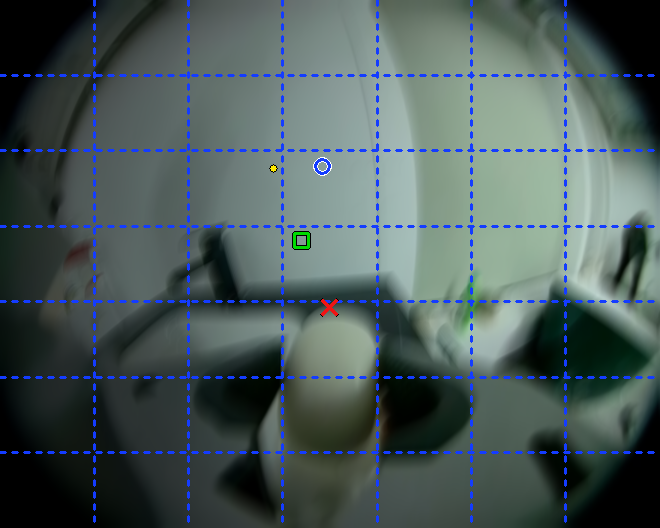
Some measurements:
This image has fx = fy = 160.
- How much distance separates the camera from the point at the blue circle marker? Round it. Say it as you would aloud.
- Twenty-nine centimetres.
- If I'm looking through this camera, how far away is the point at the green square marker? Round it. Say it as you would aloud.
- Thirty-five centimetres.
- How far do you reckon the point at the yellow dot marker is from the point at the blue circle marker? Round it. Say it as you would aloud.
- Eleven centimetres.
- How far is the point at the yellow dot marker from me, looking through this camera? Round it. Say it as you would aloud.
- Thirty centimetres.
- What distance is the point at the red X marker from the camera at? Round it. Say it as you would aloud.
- Twenty-nine centimetres.
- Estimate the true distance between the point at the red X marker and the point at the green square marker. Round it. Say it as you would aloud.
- Sixteen centimetres.
